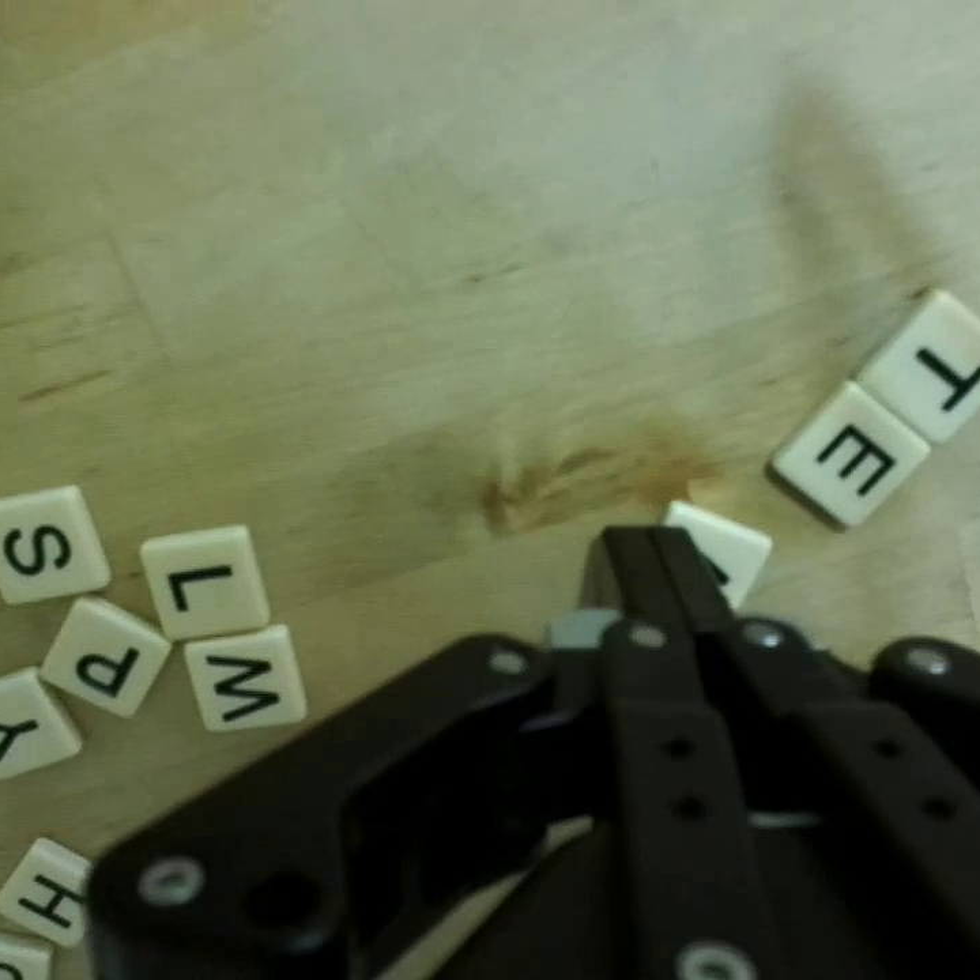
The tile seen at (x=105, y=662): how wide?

0.7 inches.

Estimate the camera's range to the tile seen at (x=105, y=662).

7.0 inches.

